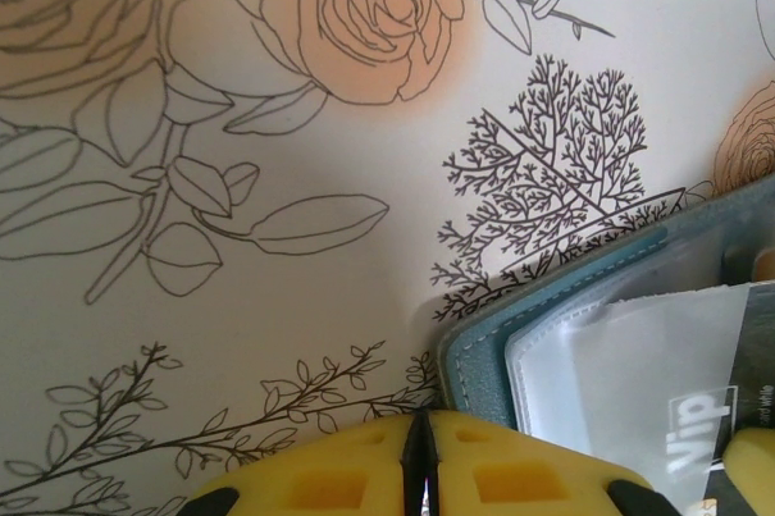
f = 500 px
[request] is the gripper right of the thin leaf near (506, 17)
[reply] no
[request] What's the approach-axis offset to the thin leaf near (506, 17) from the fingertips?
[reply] 15 millimeters
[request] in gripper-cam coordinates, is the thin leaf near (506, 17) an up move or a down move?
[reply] up
